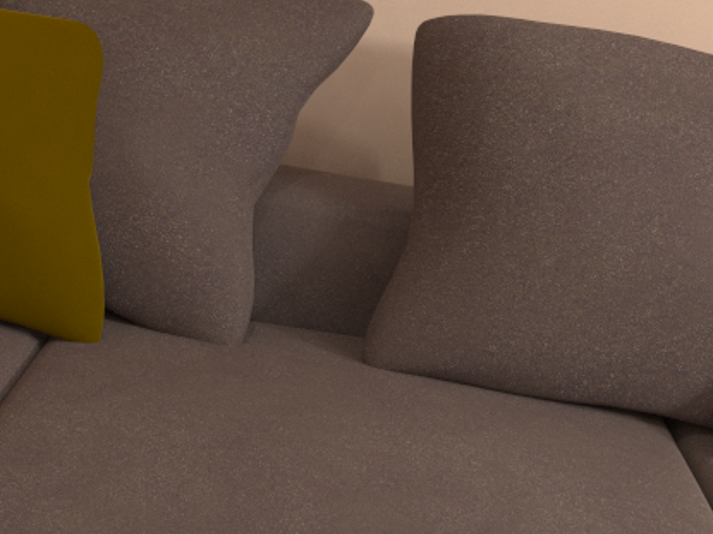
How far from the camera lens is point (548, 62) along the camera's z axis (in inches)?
95.7

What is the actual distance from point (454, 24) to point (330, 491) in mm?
948

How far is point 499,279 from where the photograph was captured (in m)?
2.36

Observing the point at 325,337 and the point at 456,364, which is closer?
the point at 456,364

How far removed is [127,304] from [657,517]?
93 cm

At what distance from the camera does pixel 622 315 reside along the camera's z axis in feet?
7.64

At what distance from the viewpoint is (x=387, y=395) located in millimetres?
2258

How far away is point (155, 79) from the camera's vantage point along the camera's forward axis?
2.47 metres

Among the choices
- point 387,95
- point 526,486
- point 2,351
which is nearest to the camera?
point 526,486

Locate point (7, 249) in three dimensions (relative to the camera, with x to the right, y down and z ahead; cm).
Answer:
(-51, -2, 232)

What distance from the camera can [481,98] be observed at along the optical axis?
2.44m

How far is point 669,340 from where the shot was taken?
233cm

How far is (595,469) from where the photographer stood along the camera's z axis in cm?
210

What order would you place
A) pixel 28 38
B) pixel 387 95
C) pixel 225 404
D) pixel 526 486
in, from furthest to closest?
pixel 387 95
pixel 28 38
pixel 225 404
pixel 526 486

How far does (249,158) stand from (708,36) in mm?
1002

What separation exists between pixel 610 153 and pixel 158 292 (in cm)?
74

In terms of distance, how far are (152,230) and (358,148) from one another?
70 cm

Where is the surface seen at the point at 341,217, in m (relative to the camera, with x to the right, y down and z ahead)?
(-0.02, -0.08, 2.59)

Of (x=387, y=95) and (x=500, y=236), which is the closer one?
(x=500, y=236)

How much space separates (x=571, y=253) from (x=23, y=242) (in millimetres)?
814

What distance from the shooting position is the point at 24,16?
2486 mm

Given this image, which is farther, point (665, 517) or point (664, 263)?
point (664, 263)

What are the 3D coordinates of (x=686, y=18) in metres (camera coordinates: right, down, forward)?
(0.64, -0.48, 2.94)
